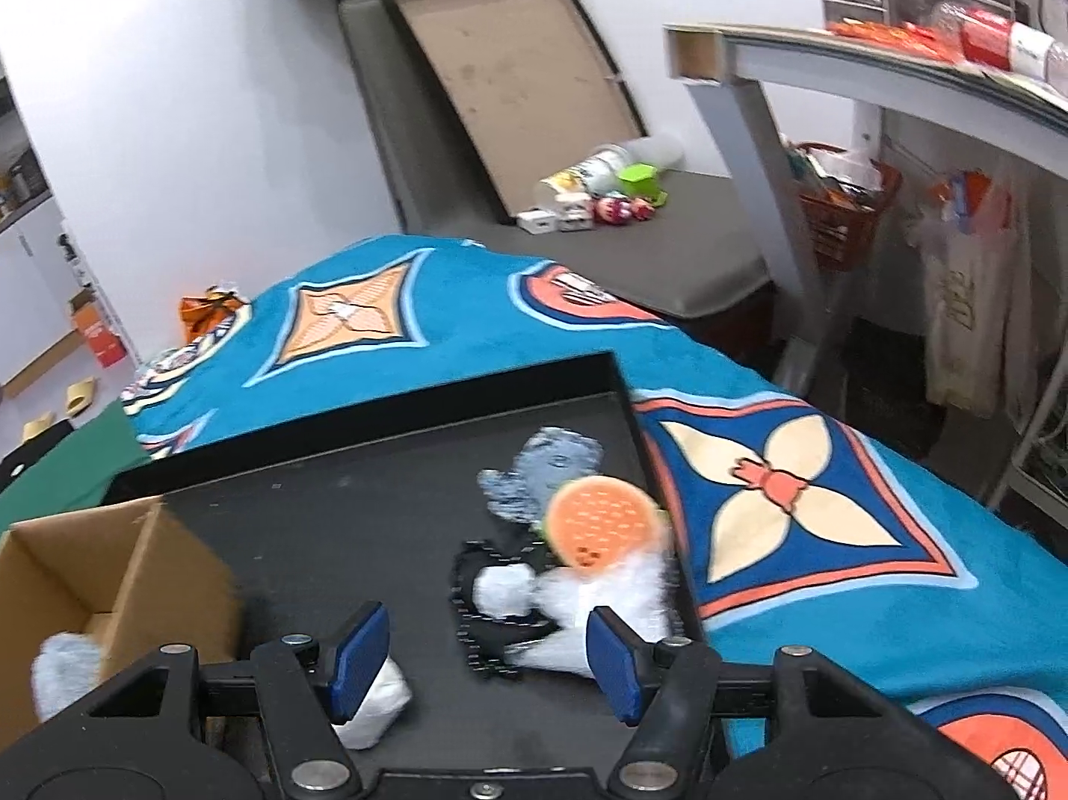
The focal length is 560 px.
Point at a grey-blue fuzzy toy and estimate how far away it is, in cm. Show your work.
Location: (554, 455)
Edges: (490, 510), (591, 438)
Size in the image = √((591 - 490)² + (510 - 438)²) = 124 px
Actual size ≈ 6.6 cm
Depth = focal length · actual size / size in the image = 560 · 6.6 / 124 = 29.8 cm
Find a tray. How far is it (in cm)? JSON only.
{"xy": [326, 512], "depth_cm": 33.0}
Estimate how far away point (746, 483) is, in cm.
27.5
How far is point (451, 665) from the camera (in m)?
0.25
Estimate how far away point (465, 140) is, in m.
0.62
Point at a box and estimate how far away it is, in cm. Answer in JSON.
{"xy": [131, 603], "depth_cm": 19.4}
